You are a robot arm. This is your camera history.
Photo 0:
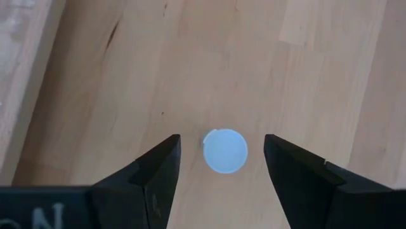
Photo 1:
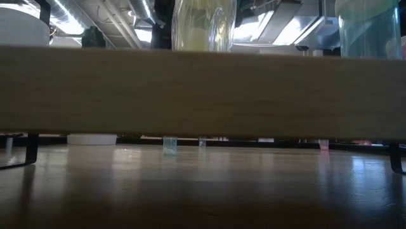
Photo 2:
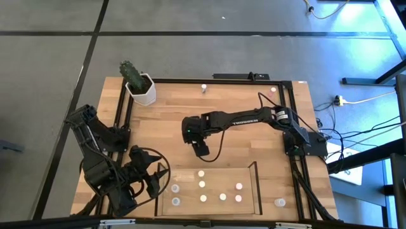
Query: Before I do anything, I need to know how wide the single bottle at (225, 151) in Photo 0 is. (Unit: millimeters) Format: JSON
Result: {"result_mm": 26}
